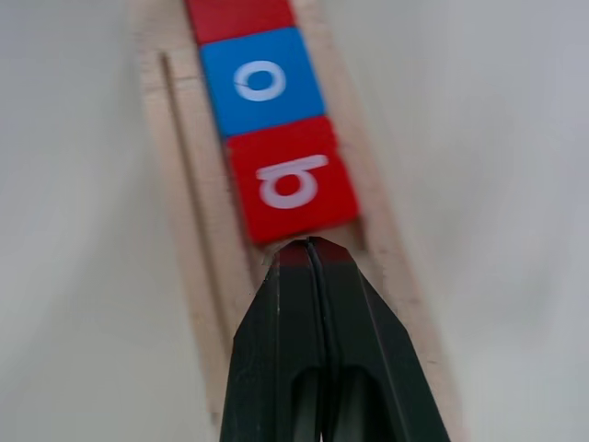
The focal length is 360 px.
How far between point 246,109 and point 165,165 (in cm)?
3.0

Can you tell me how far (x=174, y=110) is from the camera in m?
0.107

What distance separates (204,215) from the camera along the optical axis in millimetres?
99

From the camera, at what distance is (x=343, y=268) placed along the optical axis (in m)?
0.079

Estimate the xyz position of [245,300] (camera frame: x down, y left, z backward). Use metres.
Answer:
(0.021, 0.011, -0.095)

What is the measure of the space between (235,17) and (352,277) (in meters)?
0.085

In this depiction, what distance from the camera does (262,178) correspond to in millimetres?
95

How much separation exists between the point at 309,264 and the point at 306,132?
1.51 inches

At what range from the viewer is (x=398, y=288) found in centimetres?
9.8

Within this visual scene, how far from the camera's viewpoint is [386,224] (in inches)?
4.13

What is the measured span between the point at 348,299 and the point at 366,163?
0.169 ft

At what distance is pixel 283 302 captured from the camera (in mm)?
66

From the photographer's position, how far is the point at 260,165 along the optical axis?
0.096m

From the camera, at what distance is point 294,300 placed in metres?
0.066

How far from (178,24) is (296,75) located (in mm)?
43

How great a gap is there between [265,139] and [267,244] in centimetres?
2.8

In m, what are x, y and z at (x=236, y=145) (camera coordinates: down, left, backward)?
(-0.020, 0.014, -0.097)

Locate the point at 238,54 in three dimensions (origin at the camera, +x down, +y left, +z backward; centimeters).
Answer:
(-4.7, 1.4, -10.3)
